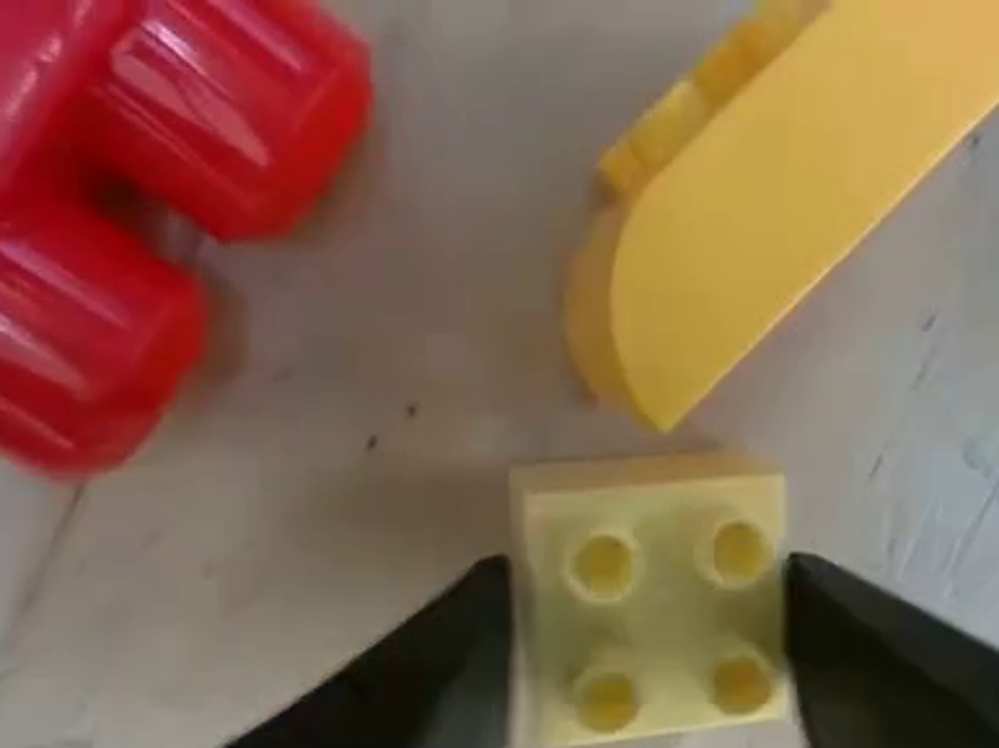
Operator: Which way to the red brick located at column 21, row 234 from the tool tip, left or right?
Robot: The red brick located at column 21, row 234? left.
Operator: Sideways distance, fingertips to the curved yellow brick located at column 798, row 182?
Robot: Something like 1 cm to the right.
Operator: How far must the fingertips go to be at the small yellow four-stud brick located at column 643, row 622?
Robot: 1 cm from the fingertips.
